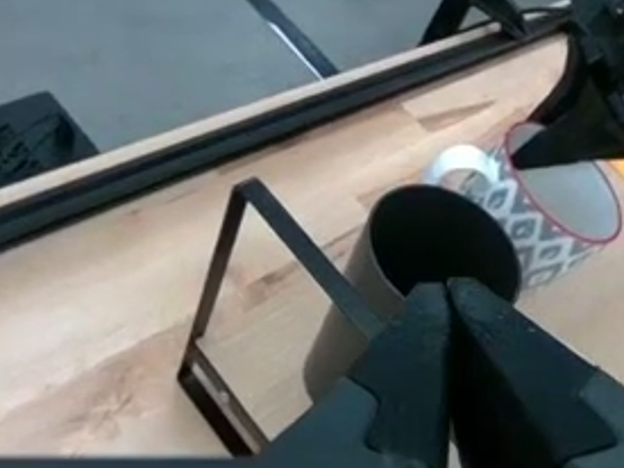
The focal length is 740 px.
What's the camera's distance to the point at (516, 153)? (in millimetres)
roughly 423 mm
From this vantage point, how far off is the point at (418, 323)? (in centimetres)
roughly 8.8 cm
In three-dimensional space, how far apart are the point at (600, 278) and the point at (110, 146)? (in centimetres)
roughly 129.4 cm
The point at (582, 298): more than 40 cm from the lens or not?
yep
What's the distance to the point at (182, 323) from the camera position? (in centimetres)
roughly 47.1 cm
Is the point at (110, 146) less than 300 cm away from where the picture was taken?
yep
